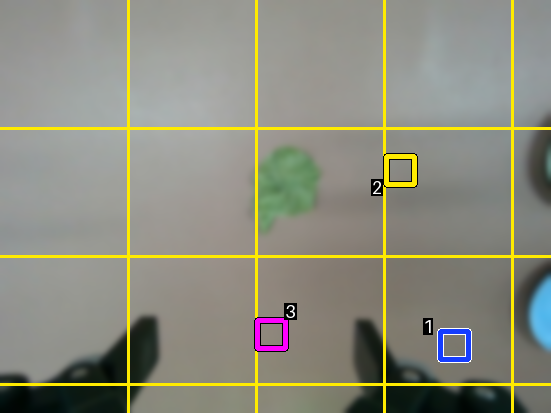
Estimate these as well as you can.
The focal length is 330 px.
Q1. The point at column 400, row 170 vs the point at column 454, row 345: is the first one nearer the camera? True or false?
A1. true

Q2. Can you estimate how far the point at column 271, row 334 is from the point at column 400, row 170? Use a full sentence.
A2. The distance from the point at column 400, row 170 to the point at column 271, row 334 is 37.0 cm.

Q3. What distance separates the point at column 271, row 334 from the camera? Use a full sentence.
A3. From the viewpoint of this photo, the point at column 271, row 334 is 61.7 cm away.

